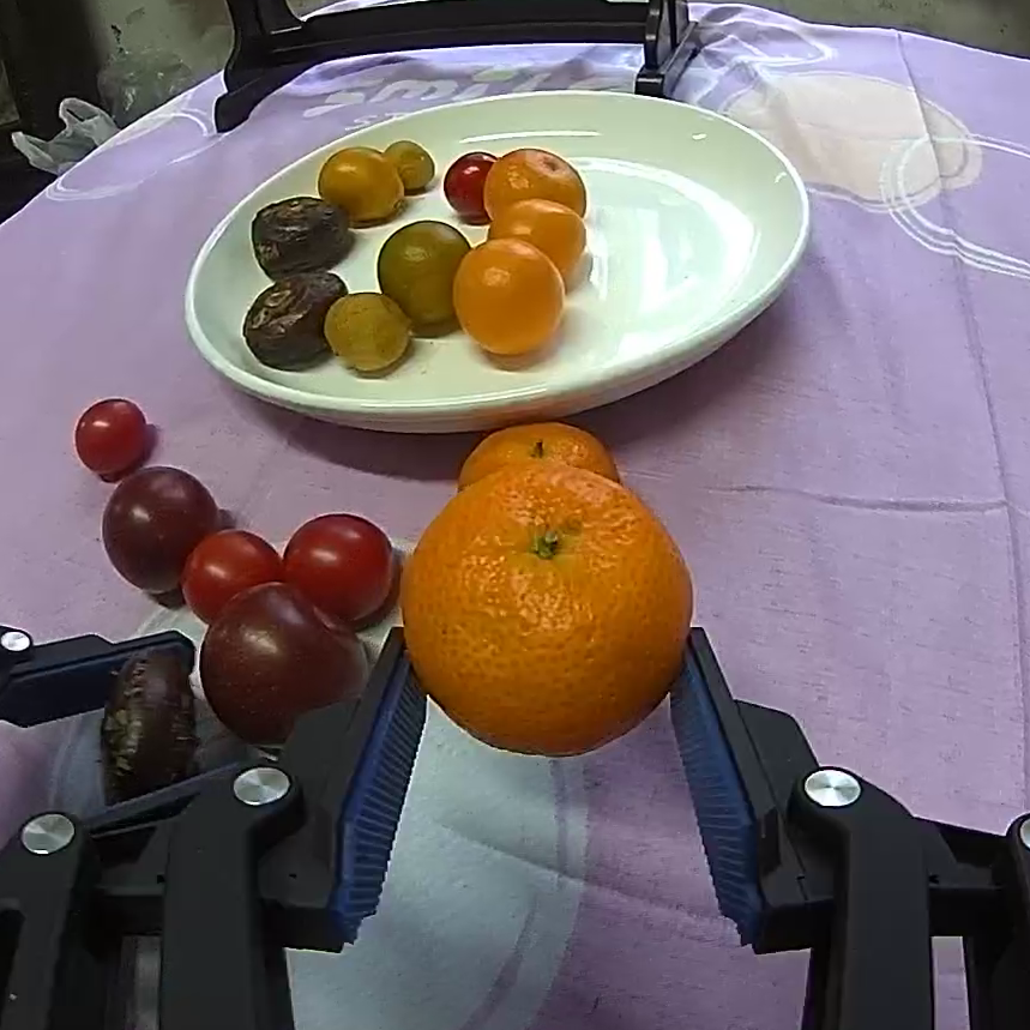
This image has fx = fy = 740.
The orange seen at <542, 594> is approximately 4.3 centimeters in width.
Between the red tomato seen at <229, 561> and the white plate seen at <696, 209>, the greater distance from the camera belongs to the white plate.
